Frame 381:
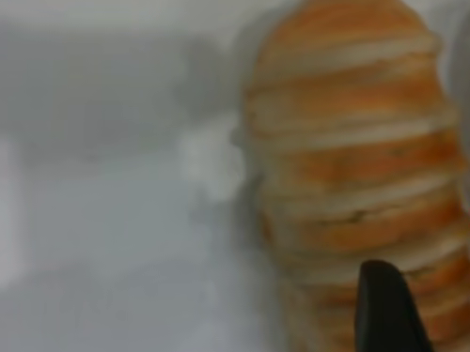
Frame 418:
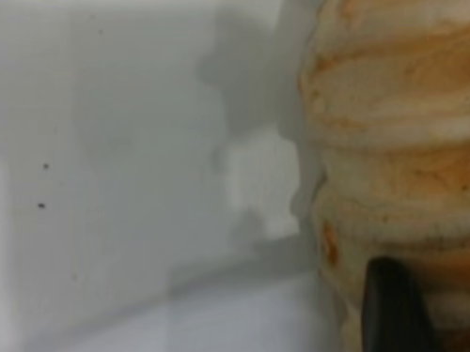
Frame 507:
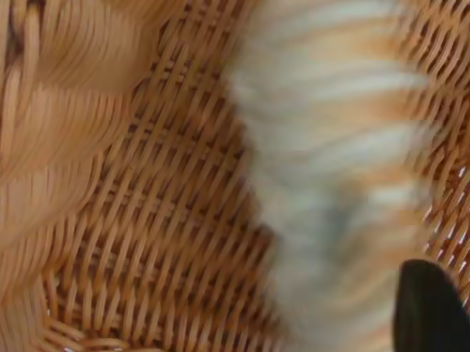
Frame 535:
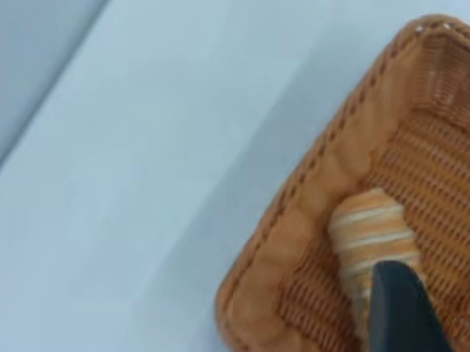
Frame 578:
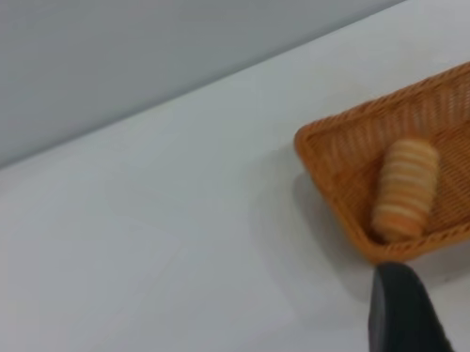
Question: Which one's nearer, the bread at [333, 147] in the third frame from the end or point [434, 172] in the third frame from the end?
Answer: The bread at [333, 147] in the third frame from the end.

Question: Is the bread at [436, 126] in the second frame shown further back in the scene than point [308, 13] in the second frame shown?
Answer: Nope.

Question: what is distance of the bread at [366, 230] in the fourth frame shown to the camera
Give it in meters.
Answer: 0.451 metres.

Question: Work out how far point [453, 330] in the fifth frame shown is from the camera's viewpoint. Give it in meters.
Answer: 0.581 metres.

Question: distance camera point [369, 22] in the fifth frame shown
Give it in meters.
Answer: 0.935 metres.

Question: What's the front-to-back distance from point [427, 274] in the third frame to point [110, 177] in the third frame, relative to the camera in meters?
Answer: 0.093 metres.

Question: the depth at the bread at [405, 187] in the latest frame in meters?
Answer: 0.631 metres.

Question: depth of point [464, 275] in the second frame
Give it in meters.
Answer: 0.114 metres.

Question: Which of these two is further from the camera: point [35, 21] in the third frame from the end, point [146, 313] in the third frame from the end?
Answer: Point [146, 313] in the third frame from the end.

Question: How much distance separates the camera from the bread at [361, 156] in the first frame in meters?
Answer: 0.165 metres.

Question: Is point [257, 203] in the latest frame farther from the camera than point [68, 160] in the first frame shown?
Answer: Yep.

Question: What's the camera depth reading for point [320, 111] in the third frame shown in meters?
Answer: 0.166 metres.

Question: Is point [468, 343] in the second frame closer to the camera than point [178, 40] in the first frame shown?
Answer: Yep.

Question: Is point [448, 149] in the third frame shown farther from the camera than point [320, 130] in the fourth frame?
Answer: Nope.

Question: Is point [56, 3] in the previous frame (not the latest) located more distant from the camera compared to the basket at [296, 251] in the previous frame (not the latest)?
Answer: Yep.

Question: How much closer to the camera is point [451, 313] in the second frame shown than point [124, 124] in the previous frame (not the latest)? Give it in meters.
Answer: 0.443 metres.

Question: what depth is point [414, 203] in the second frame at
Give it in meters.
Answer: 0.116 metres.

